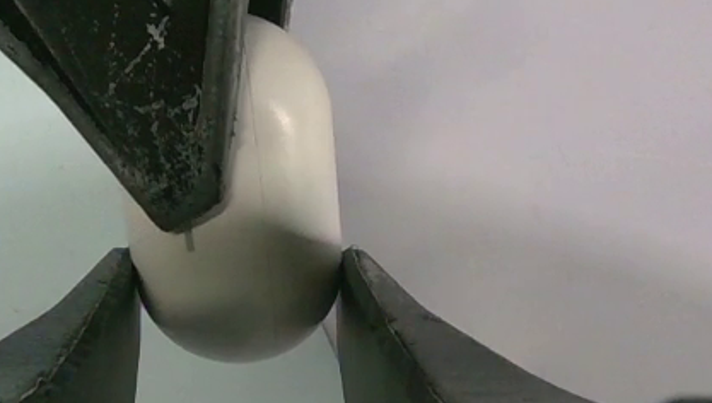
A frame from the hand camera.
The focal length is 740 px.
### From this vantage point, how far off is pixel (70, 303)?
approximately 0.106m

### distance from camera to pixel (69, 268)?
approximately 0.504m

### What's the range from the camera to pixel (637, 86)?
approximately 0.525m

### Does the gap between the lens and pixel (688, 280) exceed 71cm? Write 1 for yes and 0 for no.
0

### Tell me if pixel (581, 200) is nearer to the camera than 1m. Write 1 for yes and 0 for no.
1

